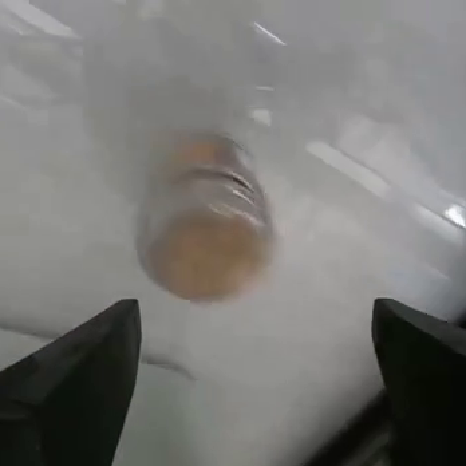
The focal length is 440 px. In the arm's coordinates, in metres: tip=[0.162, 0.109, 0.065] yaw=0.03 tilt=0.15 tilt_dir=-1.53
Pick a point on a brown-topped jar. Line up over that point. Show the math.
Brown-topped jar: at (201, 230)
Where the gripper would land: (253, 263)
Error right in the image ≈ -0.016 m
Error up in the image ≈ 0.011 m
Image right, in the arm's axes = (cos(yaw), sin(yaw)) = (cos(0.03), sin(0.03)) = (1.000, 0.030)
Image up, in the arm's axes = (-sin(yaw), cos(yaw)) = (-0.030, 1.000)
Move = error right × image right + error up × image up = -0.016 × (1.000, 0.030) + 0.011 × (-0.030, 1.000) = (-0.016, 0.011) m
Goal = tip + move = (0.162, 0.109) + (-0.016, 0.011) = (0.146, 0.120) m
Length of the move = √((-0.016)² + 0.011²) = 0.019 m
Lined up to begin with (within 0.02 m)? 0.019 < 0.02, so yes
